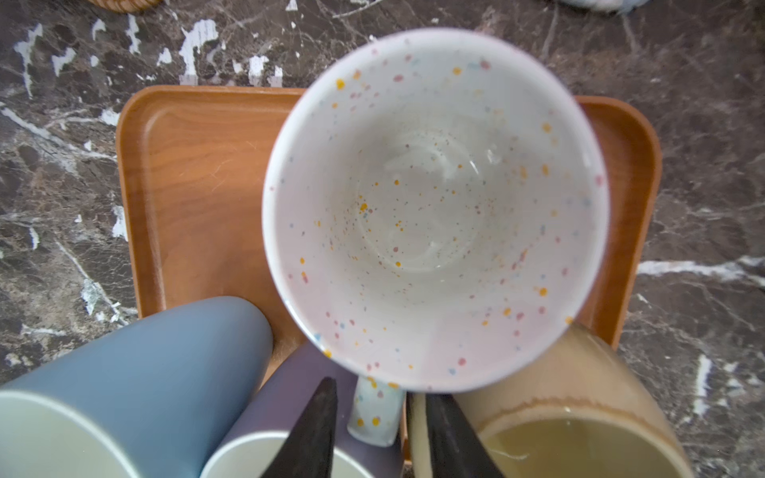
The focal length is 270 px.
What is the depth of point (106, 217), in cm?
19.4
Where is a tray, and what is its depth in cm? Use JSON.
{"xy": [195, 135], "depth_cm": 17.1}
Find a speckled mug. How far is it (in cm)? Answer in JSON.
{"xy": [436, 188], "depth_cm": 14.9}
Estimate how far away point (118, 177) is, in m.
0.187
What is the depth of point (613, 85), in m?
0.141
